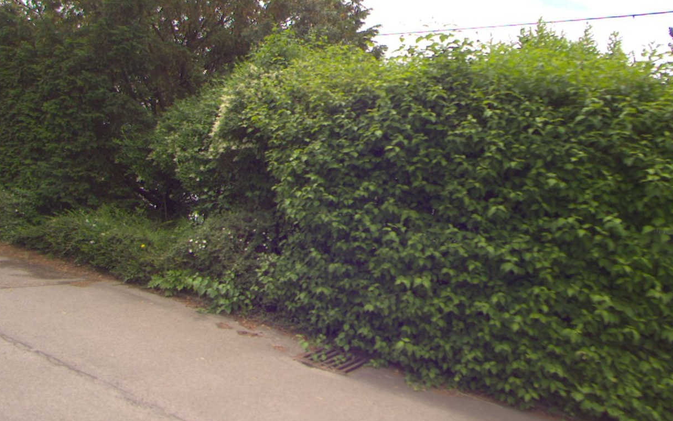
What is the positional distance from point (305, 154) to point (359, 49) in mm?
1156

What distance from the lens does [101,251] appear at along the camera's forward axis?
6.88 meters

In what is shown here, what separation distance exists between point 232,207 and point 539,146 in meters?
3.82

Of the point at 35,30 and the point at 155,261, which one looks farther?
the point at 35,30

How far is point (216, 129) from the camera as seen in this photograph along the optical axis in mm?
6072

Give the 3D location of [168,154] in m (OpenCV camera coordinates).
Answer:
(-2.16, -0.69, 7.08)

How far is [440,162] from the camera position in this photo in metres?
4.12

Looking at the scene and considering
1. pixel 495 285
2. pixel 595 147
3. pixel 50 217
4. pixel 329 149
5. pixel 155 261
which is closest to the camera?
pixel 595 147

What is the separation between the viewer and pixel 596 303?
371 cm

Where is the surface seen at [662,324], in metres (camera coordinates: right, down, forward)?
(2.10, 0.70, 3.46)

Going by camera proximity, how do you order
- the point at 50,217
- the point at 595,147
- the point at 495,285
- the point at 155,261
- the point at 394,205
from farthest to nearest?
the point at 50,217, the point at 155,261, the point at 394,205, the point at 495,285, the point at 595,147

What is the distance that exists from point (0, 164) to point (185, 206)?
2.80m

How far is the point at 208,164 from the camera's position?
685 cm

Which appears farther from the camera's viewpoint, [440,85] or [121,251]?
[121,251]

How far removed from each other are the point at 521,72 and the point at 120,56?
5.49 metres

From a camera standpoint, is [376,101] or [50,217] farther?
[50,217]

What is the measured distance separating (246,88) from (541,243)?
135 inches

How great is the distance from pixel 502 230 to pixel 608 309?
2.89 feet

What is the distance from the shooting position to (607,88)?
364 centimetres

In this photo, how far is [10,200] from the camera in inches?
313

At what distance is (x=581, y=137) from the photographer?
3.67 m

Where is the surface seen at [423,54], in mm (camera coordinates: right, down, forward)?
(703, -1208, 4320)

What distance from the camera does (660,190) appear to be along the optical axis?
330cm
